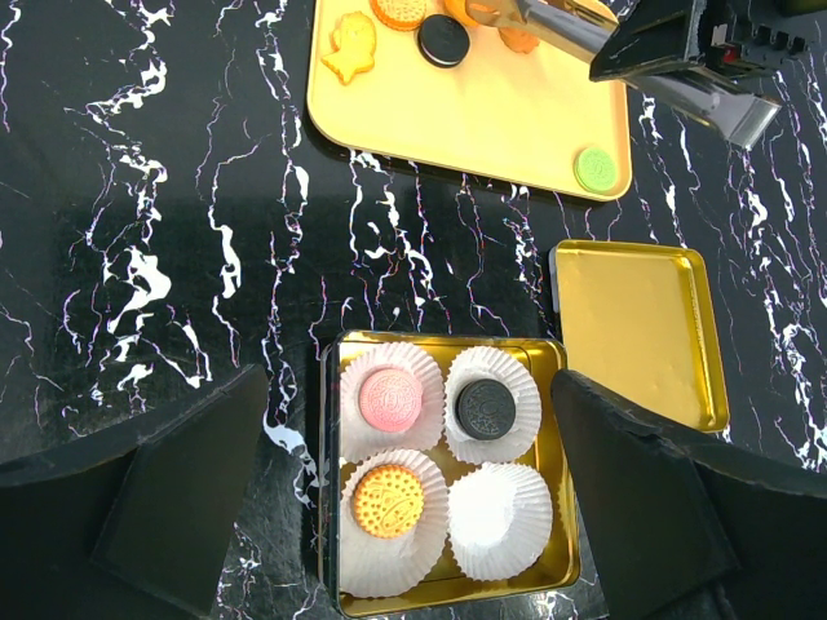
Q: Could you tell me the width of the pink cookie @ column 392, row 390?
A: Around 44 mm across.
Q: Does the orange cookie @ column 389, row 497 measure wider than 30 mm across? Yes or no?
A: Yes.
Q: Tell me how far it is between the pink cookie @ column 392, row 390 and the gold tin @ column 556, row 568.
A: Just about 172 mm.
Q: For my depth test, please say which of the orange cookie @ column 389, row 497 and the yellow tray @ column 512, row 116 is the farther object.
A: The yellow tray is more distant.
